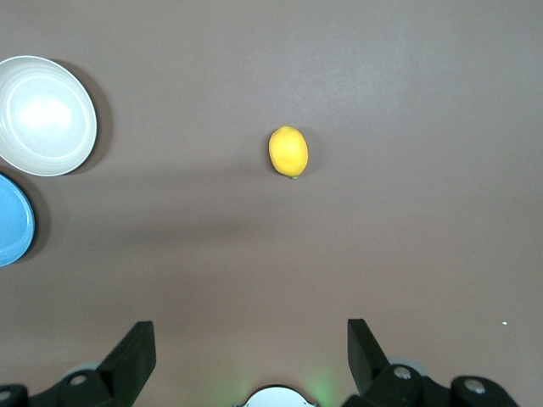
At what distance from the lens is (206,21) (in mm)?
529

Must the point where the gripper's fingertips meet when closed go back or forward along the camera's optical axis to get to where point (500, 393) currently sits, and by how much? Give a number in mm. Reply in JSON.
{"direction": "back", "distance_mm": 70}

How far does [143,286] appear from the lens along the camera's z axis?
2.091 feet

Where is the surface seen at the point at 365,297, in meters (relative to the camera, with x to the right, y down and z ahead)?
(0.177, 0.178, 0.631)

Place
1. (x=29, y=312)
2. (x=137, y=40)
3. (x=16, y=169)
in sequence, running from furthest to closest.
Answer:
(x=29, y=312) > (x=16, y=169) > (x=137, y=40)

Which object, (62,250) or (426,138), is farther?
(62,250)

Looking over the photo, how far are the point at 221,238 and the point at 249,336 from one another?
21.0cm

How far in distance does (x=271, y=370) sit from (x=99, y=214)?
1.504 ft

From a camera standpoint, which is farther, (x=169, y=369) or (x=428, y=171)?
(x=169, y=369)

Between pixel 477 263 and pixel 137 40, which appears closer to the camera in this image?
pixel 137 40

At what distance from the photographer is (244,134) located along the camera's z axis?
570 millimetres

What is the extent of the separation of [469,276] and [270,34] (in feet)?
1.863

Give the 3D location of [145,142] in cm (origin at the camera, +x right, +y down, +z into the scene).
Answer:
(-22.5, -11.1, 57.6)

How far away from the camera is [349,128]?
0.564 meters

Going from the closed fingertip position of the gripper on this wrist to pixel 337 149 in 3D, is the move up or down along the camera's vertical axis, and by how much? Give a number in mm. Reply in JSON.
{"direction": "up", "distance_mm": 156}

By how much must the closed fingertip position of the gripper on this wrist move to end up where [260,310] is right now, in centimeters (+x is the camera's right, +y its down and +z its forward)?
(-1.4, 14.8, 47.8)

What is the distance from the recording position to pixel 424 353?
65.7cm

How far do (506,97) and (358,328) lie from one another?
589 mm

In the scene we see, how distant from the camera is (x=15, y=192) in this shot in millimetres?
583

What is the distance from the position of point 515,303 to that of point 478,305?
0.234ft

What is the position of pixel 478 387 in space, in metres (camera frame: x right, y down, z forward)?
(0.059, 0.053, 0.094)

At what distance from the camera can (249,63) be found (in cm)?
54.3

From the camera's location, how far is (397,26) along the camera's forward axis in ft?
1.723

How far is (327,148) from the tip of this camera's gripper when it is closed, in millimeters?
451

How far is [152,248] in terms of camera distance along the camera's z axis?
0.620 m

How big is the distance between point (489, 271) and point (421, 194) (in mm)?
208

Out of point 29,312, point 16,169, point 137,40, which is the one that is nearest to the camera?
point 137,40
